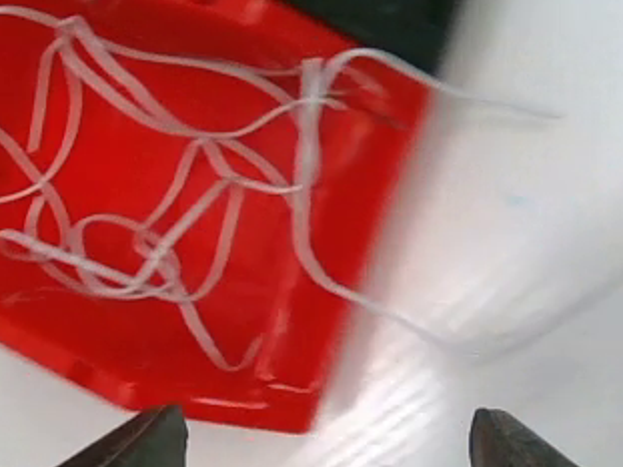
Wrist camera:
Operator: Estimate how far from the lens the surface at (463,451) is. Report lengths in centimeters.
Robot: 26.4 centimeters
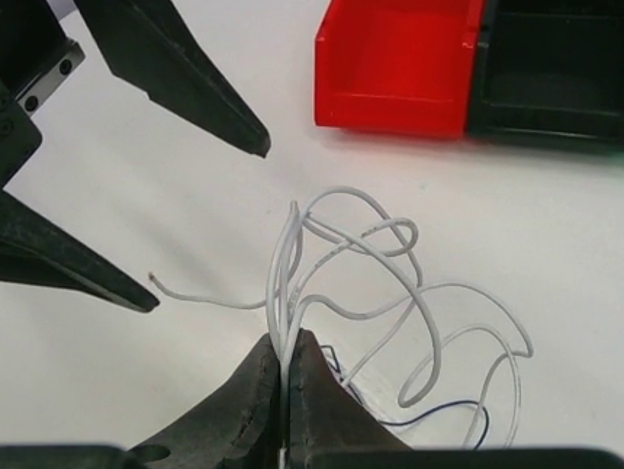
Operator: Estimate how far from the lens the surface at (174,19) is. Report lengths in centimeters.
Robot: 18.8 centimeters
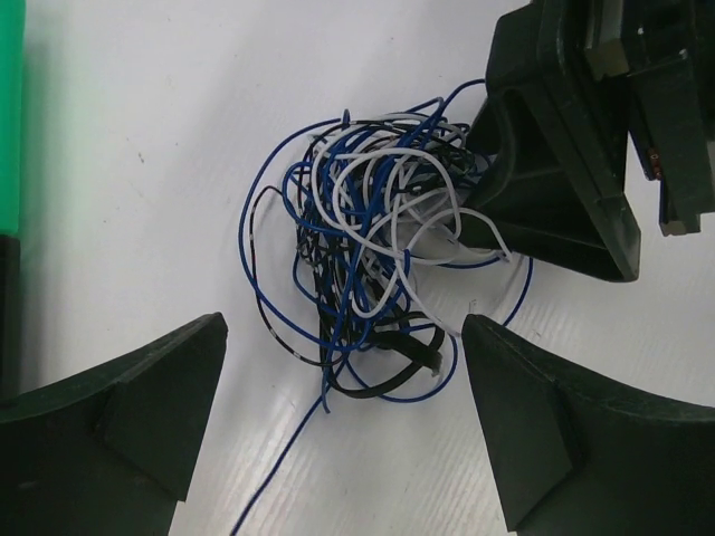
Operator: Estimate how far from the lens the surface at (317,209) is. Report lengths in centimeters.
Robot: 19.0 centimeters
